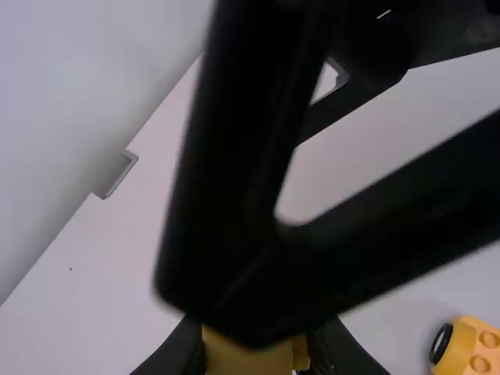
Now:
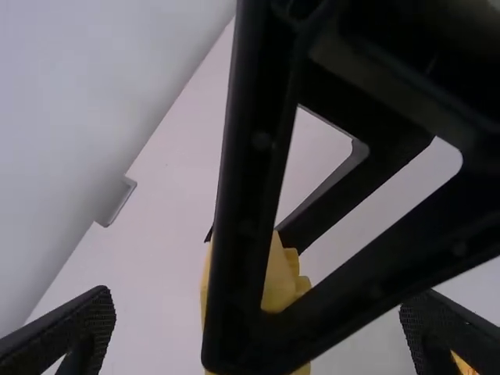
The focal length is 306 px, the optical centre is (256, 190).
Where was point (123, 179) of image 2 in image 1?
[124, 152]
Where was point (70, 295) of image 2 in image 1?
[63, 265]
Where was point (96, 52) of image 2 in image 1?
[106, 17]
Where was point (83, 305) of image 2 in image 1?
on the gripper
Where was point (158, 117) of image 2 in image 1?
[164, 93]
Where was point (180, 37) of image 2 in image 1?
[192, 12]
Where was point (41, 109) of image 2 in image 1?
[45, 71]
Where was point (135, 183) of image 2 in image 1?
[136, 157]
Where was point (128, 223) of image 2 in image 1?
[127, 196]
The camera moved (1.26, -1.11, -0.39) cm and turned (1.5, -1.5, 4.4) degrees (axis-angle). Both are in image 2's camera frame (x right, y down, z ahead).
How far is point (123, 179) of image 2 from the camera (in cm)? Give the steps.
Match in image 1: (124, 152)
Lens distortion: small
Without the rotation = (124, 152) rotated by (-1.5, 1.5, -4.4) degrees = (132, 170)
Disparity in x = 132 − 123 = 9 px, too small to triangulate
Estimated depth ≈ 39.8 cm
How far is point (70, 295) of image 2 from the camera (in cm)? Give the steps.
Match in image 1: (63, 265)
Lens distortion: small
Without the rotation = (63, 265) rotated by (-1.5, 1.5, -4.4) degrees = (79, 286)
Disparity in x = 79 − 70 = 9 px, too small to triangulate
Estimated depth ≈ 34.2 cm
